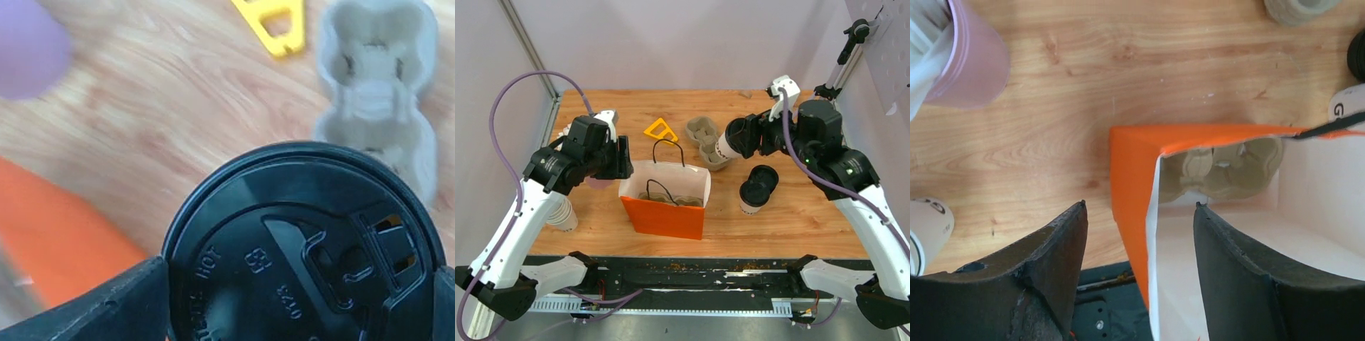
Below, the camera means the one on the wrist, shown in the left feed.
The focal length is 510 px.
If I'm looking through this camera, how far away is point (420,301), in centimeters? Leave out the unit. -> 13.2
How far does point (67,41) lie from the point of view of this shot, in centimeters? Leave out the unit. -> 60.8
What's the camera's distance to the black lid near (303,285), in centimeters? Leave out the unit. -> 14.0
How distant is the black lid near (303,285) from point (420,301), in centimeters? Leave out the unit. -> 3.4
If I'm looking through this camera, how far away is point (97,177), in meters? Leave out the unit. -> 0.548
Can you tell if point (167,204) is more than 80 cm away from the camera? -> No.
